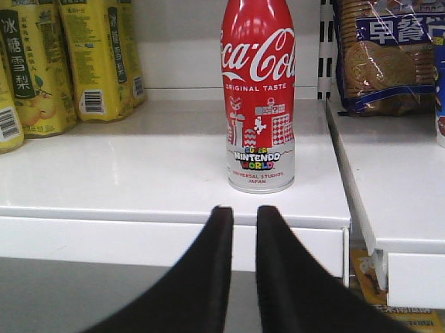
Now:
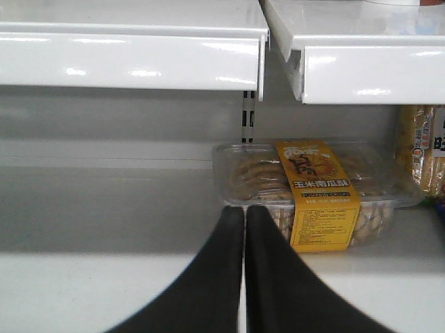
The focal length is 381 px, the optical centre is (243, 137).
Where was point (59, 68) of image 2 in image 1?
[172, 251]
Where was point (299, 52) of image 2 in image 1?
[381, 250]
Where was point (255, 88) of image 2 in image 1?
[340, 274]
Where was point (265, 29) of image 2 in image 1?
[347, 216]
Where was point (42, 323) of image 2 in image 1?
out of view
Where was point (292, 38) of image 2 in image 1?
[375, 239]
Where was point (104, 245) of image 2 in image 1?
out of view
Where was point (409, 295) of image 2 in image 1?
out of view
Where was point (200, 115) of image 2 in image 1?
hidden
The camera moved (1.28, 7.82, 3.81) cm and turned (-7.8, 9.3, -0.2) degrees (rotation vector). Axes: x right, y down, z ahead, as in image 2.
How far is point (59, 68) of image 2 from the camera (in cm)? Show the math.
Same point in image 1: (172, 251)
Lens distortion: small
Without the rotation = (172, 251) rotated by (7.8, -9.3, 0.2) degrees = (108, 200)
Shift in y = 200 − 68 = 132 px
Pixels from centre = 200 − 137 = 63 px
Depth = (focal length × move down − pixels from centre × move ahead) / shift = (381 × 7.82 − 63 × 3.81) / 132 = (2979.42 − 240.03) / 132 = 2739.39 / 132 = 20.8 cm
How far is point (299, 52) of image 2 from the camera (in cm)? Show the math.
Same point in image 1: (381, 250)
Lens distortion: small
Without the rotation = (381, 250) rotated by (7.8, -9.3, 0.2) degrees = (311, 192)
Shift in y = 192 − 52 = 140 px
Pixels from centre = 192 − 137 = 55 px
Depth = (focal length × move down − pixels from centre × move ahead) / shift = (381 × 7.82 − 55 × 3.81) / 140 = (2979.42 − 209.55) / 140 = 2769.87 / 140 = 19.8 cm
